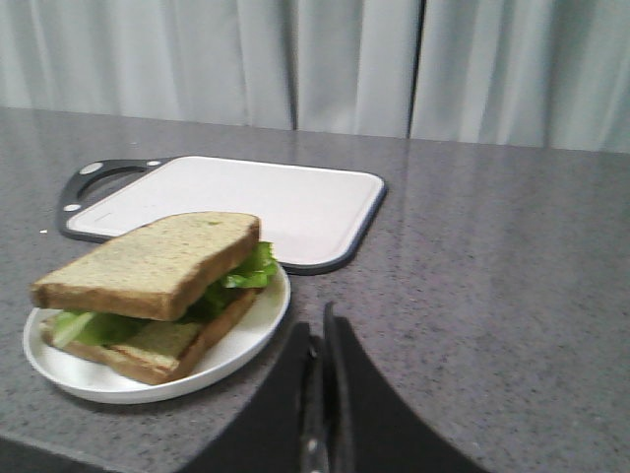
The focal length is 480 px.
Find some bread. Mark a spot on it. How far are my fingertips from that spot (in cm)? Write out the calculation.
Where the fingertips would meet: at (324, 358), depth ≈ 11.7 cm
Bread: at (182, 251), depth ≈ 33.2 cm
Forward = object depth − fingertip depth = 33.2 − 11.7 = 21.5 cm
Right of the fingertips ≈ -9.2 cm
Down from the fingertips ≈ -1.4 cm
Straight-line distance = √(forward² + right² + down²) = √(21.5² + (-9.2)² + (-1.4)²) = 23.4 cm
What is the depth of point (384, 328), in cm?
36.0
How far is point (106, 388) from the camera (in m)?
0.306
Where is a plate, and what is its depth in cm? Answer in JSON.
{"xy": [89, 379], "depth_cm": 31.4}
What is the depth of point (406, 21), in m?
0.709
